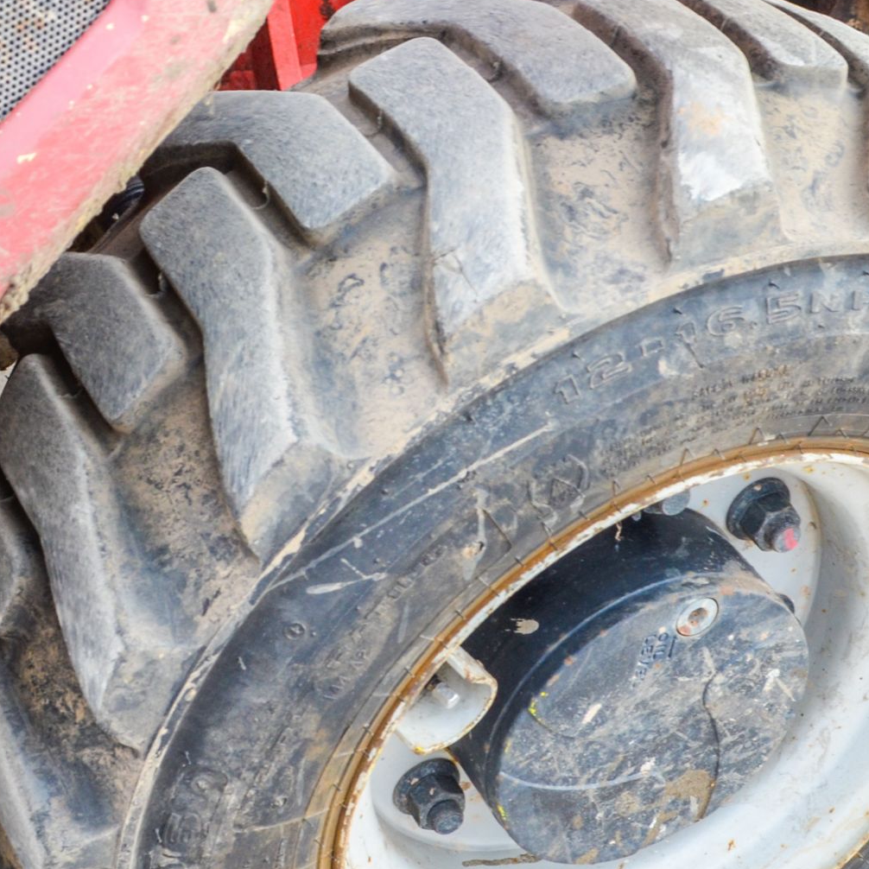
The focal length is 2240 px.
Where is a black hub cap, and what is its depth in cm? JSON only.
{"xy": [631, 691], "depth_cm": 130.0}
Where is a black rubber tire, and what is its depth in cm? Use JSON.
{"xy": [440, 447], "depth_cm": 108.3}
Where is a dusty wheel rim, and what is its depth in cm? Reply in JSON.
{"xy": [751, 845], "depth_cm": 147.4}
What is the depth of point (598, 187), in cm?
110.5
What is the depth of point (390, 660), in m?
1.133
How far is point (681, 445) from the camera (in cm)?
114.8
